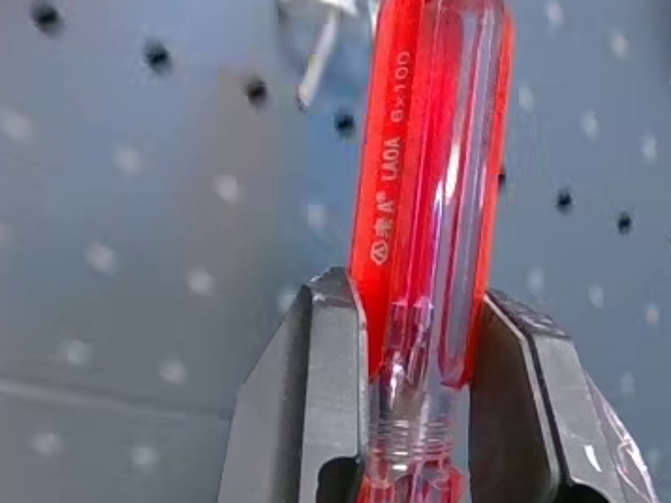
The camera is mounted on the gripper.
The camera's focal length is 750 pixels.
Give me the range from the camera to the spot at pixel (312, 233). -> Approx. 19.3 centimetres
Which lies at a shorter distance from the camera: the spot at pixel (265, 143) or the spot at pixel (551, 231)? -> The spot at pixel (265, 143)
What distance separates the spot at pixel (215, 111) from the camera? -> Approx. 18.0 centimetres
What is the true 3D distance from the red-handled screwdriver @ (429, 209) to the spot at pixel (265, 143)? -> Approx. 4.5 centimetres
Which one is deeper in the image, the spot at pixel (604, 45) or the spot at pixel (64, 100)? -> The spot at pixel (604, 45)
